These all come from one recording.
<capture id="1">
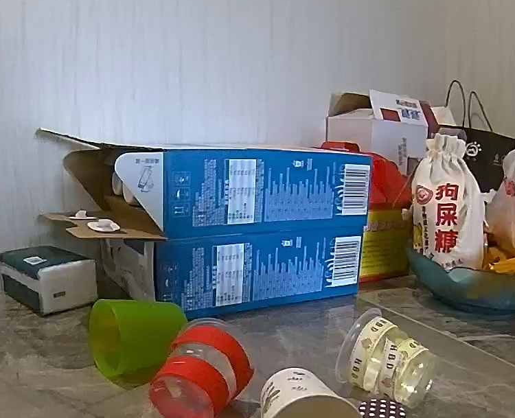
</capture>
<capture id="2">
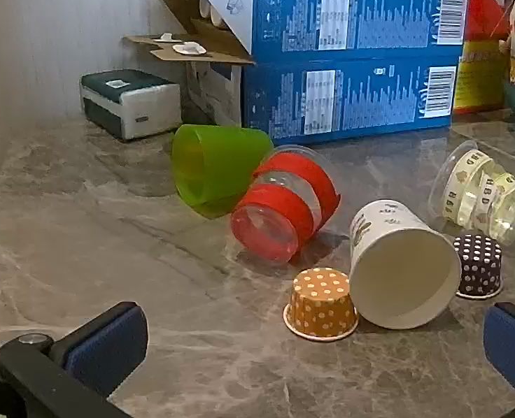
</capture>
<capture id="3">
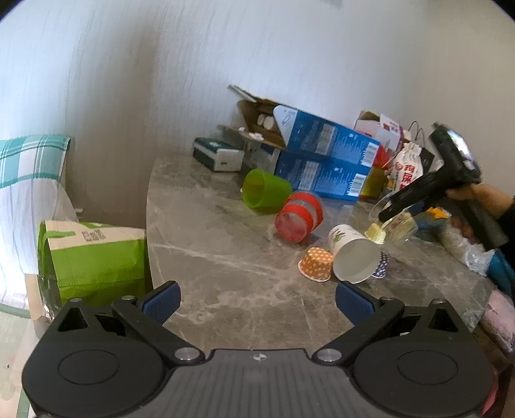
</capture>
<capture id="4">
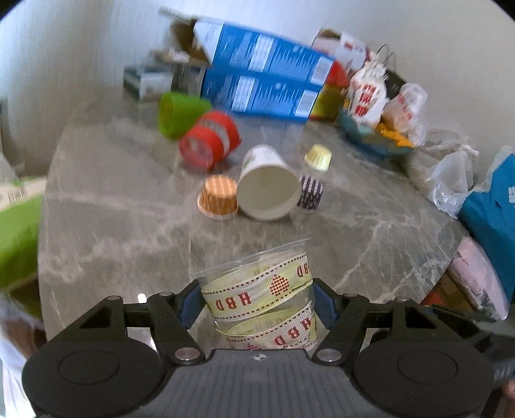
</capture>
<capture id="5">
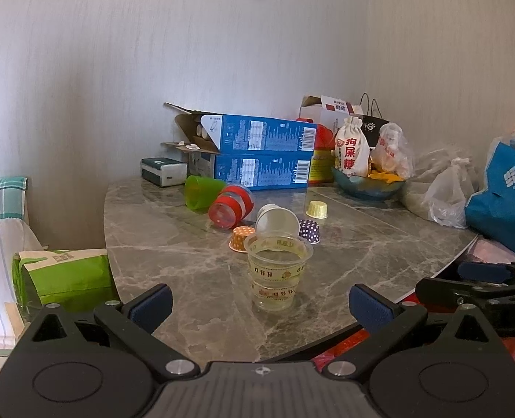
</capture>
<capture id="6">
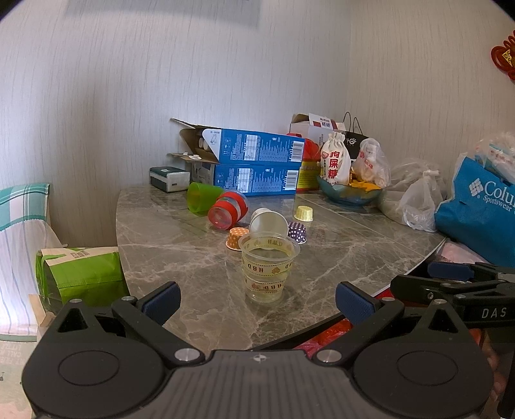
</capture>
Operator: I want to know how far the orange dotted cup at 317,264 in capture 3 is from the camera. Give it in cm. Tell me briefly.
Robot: 30.5 centimetres.
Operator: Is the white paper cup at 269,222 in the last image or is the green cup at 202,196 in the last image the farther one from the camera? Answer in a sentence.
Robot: My answer is the green cup.
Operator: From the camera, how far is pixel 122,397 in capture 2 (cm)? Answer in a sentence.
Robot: That's 27.5 centimetres.
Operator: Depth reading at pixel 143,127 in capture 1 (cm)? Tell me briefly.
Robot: Roughly 81.2 centimetres from the viewpoint.
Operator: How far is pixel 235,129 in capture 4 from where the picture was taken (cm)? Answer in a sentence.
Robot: The camera is 30.7 centimetres from pixel 235,129 in capture 4.
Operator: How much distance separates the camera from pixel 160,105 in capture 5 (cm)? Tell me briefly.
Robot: Looks like 79.3 centimetres.
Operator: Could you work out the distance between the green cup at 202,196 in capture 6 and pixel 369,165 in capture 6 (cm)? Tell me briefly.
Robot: Straight line: 54.9 centimetres.
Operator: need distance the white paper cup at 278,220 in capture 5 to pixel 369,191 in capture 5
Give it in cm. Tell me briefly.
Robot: Close to 43.4 centimetres.
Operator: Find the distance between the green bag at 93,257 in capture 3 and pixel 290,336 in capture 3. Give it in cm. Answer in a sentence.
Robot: That's roughly 32.2 centimetres.
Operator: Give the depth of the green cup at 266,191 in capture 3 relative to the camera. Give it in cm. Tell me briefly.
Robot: Close to 43.0 centimetres.
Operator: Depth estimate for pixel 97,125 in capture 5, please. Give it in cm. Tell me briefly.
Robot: Somewhere near 70.5 centimetres.
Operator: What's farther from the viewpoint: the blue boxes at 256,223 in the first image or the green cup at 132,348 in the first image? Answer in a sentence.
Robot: I think the blue boxes.
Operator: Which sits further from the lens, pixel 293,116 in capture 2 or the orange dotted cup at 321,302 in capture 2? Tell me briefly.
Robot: Looks like pixel 293,116 in capture 2.
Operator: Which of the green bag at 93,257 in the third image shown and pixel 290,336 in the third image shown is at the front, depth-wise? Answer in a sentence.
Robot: That would be pixel 290,336 in the third image shown.
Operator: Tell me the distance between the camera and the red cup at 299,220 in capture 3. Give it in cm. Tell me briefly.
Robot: Approximately 35.9 centimetres.
